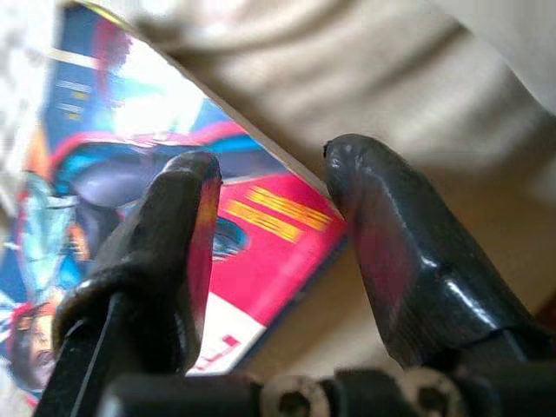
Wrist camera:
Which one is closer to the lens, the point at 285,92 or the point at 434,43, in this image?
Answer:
the point at 434,43
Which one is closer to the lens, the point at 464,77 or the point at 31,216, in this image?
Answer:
the point at 464,77
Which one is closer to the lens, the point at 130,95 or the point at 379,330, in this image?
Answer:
the point at 379,330
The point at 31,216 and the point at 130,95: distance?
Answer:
0.10 metres
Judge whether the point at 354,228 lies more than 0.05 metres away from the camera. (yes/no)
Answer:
yes
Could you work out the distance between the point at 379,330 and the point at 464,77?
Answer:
0.07 metres
